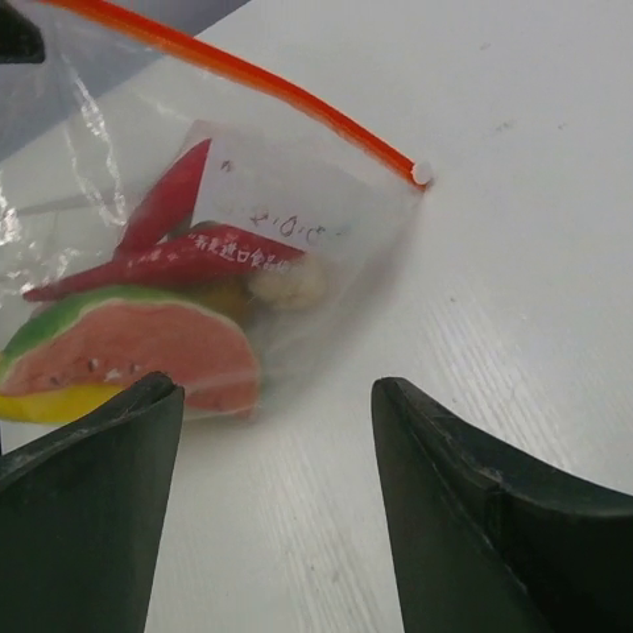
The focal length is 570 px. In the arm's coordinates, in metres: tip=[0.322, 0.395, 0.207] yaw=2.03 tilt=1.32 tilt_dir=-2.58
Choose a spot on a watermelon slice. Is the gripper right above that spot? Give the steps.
Watermelon slice: at (115, 332)
Where the gripper would land: (403, 484)
Error right in the picture ≈ -0.108 m
Error up in the picture ≈ 0.058 m
Picture right, in the arm's axes = (cos(yaw), sin(yaw)) = (cos(2.03), sin(2.03)) = (-0.443, 0.896)
Picture up, in the arm's axes = (-sin(yaw), cos(yaw)) = (-0.896, -0.443)
Move = error right × picture right + error up × picture up = -0.108 × (-0.443, 0.896) + 0.058 × (-0.896, -0.443) = (-0.004, -0.122) m
Goal = tip + move = (0.322, 0.395) + (-0.004, -0.122) = (0.318, 0.273) m
Length of the move = √((-0.004)² + (-0.122)²) = 0.122 m
Lined up (within 0.02 m)? 0.122 ≥ 0.02, so no
